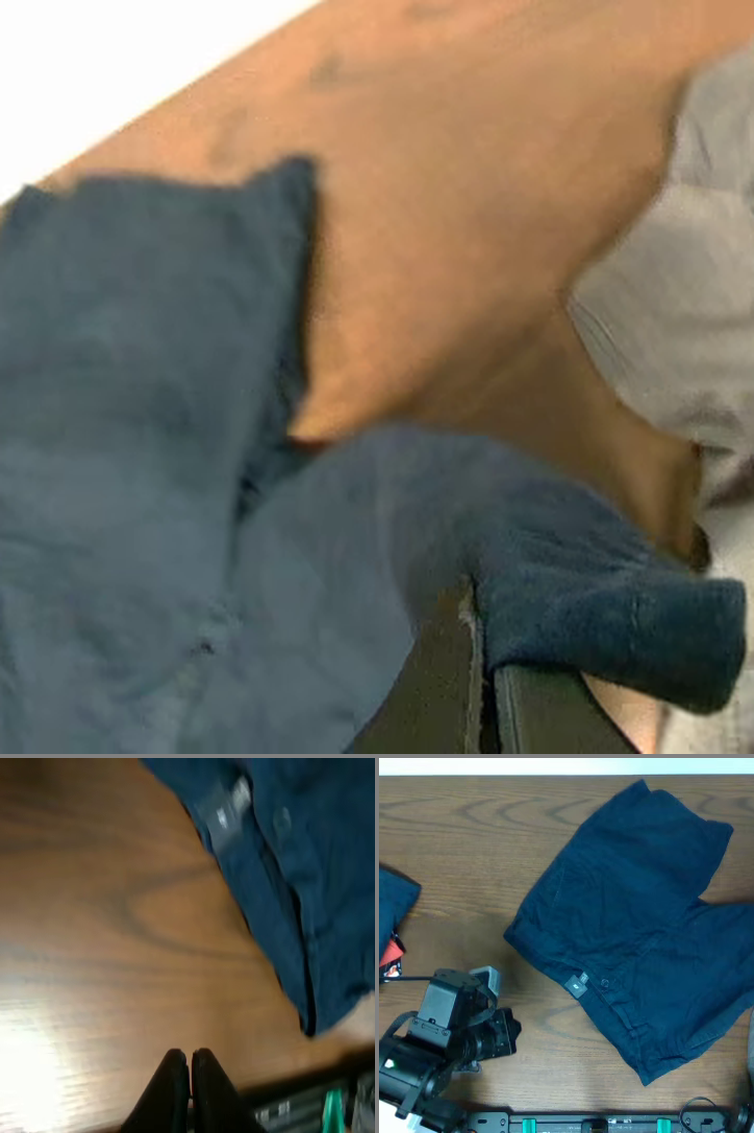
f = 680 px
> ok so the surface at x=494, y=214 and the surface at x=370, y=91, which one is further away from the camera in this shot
surface at x=370, y=91
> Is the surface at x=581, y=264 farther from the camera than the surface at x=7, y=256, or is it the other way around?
surface at x=7, y=256
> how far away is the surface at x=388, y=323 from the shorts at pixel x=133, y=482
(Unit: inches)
6.7
